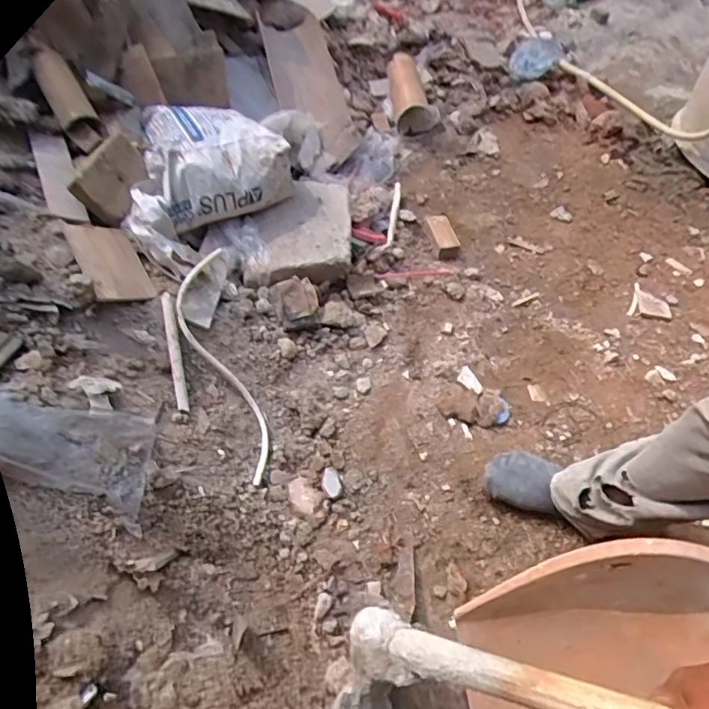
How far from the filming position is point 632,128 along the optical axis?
1449mm

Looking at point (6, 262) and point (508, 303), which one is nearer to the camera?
point (6, 262)

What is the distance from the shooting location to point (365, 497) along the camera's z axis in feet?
2.811

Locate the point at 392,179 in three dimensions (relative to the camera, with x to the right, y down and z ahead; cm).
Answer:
(9.3, -42.9, 132.9)

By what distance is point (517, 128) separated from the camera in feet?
4.855

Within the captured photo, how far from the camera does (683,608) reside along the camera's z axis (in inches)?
28.37

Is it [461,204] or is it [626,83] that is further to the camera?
[626,83]

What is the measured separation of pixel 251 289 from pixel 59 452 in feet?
1.408

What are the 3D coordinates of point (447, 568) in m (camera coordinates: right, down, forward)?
(0.139, 0.318, 0.807)

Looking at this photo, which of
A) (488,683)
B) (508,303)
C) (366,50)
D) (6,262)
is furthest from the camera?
(366,50)

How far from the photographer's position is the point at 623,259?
124.4cm

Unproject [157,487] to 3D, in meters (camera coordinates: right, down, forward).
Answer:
(-0.260, 0.175, 0.715)

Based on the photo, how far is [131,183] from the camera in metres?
0.850

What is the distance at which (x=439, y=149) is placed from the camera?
141.7 cm

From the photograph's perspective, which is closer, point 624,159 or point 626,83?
point 624,159

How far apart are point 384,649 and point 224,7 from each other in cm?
126.5

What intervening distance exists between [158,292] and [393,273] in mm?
482

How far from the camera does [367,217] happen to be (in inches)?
46.69

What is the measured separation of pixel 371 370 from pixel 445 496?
253 mm

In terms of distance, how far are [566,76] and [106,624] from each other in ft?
5.635

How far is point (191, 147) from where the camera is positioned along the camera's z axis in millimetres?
919

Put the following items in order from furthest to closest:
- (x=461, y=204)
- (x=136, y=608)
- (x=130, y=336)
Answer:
1. (x=461, y=204)
2. (x=130, y=336)
3. (x=136, y=608)

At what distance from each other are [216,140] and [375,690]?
86.0cm
